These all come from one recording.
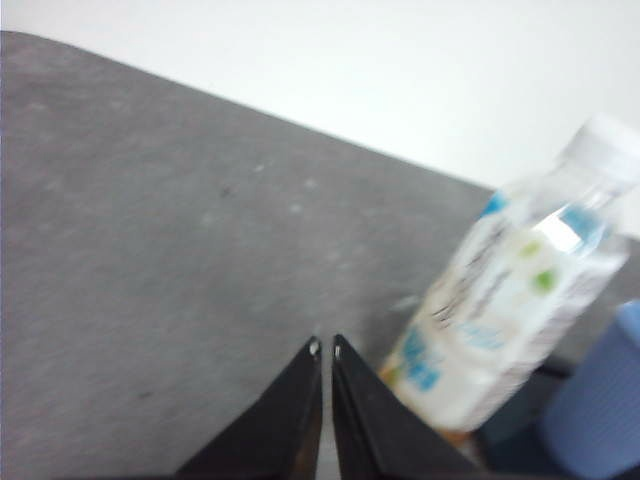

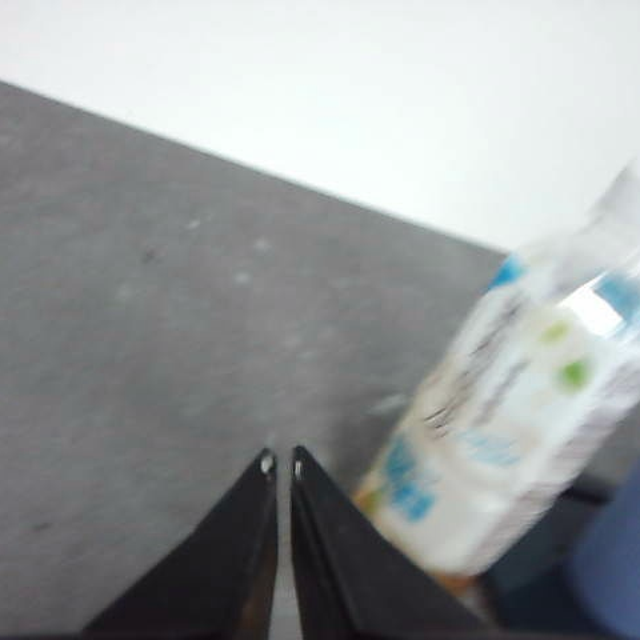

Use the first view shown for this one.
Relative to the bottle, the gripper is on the left.
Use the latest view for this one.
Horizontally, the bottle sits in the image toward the right.
